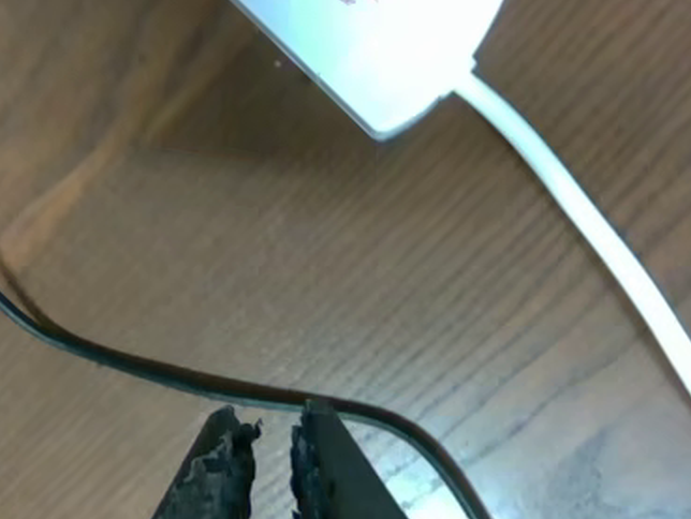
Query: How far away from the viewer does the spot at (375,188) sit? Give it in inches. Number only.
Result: 8.5
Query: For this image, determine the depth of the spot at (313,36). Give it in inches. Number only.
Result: 7.5
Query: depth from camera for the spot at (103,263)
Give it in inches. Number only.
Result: 8.7
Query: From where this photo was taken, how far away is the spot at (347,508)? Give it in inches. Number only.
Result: 2.6
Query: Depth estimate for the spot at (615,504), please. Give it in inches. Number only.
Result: 8.5
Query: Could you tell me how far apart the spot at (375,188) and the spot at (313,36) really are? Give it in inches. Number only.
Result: 2.2
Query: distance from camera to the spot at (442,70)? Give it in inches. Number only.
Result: 7.4
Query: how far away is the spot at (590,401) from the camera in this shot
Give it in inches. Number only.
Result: 8.4
